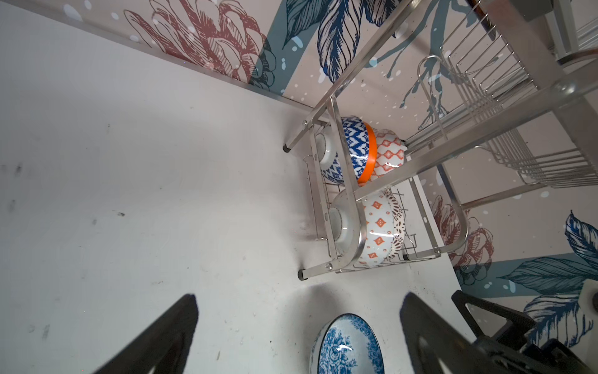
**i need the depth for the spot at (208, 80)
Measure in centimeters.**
Close to 39.4 cm.

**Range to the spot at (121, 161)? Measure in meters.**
The camera is 0.268 m from the spot at (121, 161).

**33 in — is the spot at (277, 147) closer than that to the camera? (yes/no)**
yes

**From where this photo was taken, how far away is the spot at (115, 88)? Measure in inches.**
I'd say 11.7 in.

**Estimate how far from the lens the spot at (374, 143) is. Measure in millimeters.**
I'd say 332 mm.

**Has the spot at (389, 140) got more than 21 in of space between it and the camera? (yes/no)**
no

